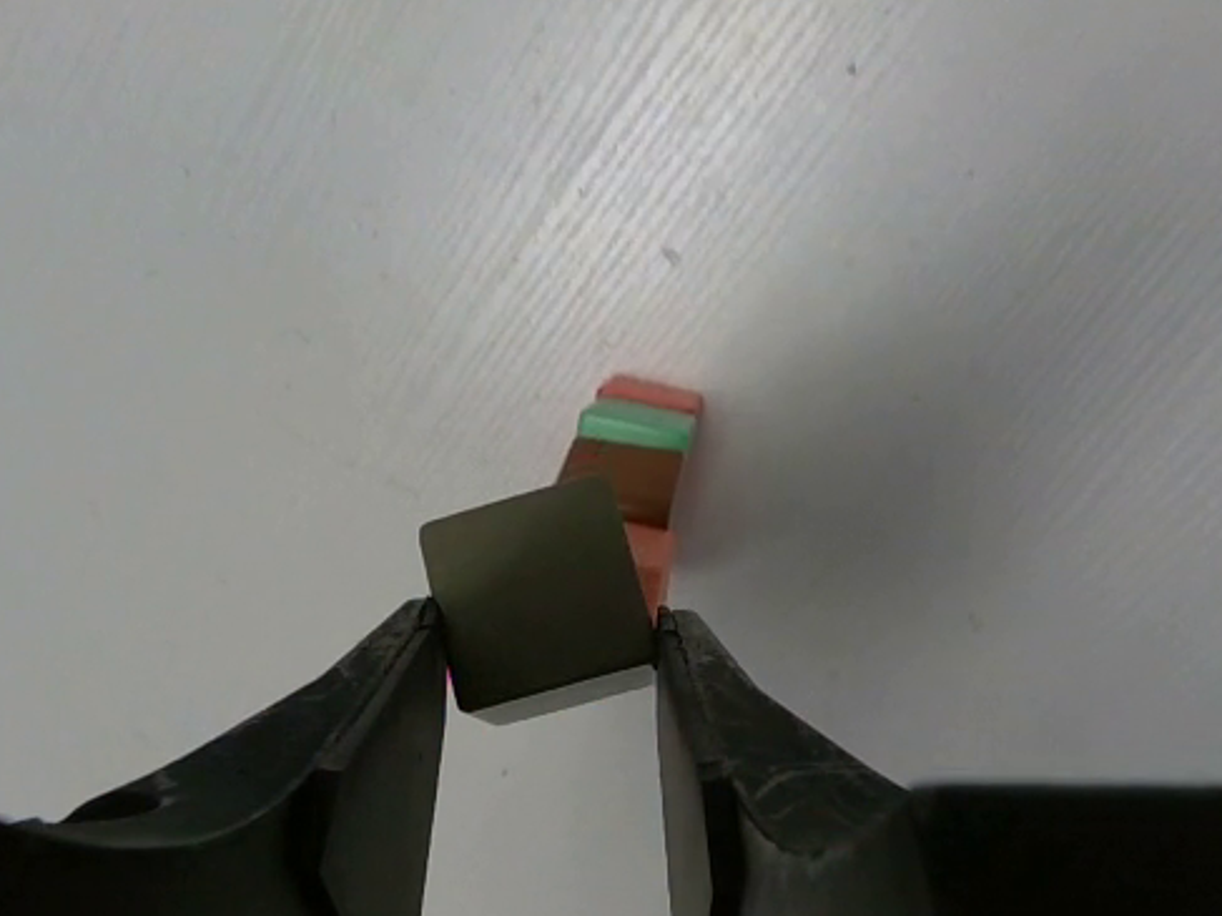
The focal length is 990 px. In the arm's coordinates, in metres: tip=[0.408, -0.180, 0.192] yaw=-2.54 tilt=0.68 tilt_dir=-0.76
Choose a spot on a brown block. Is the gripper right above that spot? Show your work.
Brown block: pixel (643, 473)
Going straight down, the gripper lands at: (553, 629)
Error right in the picture ≈ -0.001 m
Error up in the picture ≈ 0.004 m
Picture right, in the arm's axes = (cos(yaw), sin(yaw)) = (cos(-2.54), sin(-2.54)) = (-0.824, -0.566)
Picture up, in the arm's axes = (-sin(yaw), cos(yaw)) = (0.566, -0.824)
Move = error right × picture right + error up × picture up = -0.001 × (-0.824, -0.566) + 0.004 × (0.566, -0.824) = (0.003, -0.003) m
New position = tip + move = (0.408, -0.180) + (0.003, -0.003) = (0.411, -0.183) m
Length of the move = √(0.003² + (-0.003)²) = 0.004 m
Lined up (within 0.02 m)? 0.004 < 0.02, so yes
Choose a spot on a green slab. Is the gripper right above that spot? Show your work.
Green slab: pixel (633, 422)
Going straight down, the gripper lands at: (553, 629)
Error right in the picture ≈ -0.005 m, after correcting for the viewing angle (in raw pixels, the point is right of the landing spot)
Error up in the picture ≈ 0.016 m
Picture right, in the arm's axes = (cos(yaw), sin(yaw)) = (cos(-2.54), sin(-2.54)) = (-0.824, -0.566)
Picture up, in the arm's axes = (-sin(yaw), cos(yaw)) = (0.566, -0.824)
Move = error right × picture right + error up × picture up = -0.005 × (-0.824, -0.566) + 0.016 × (0.566, -0.824) = (0.013, -0.010) m
New position = tip + move = (0.408, -0.180) + (0.013, -0.010) = (0.421, -0.190) m
Length of the move = √(0.013² + (-0.010)²) = 0.016 m
Lined up (within 0.02 m)? 0.016 < 0.02, so yes
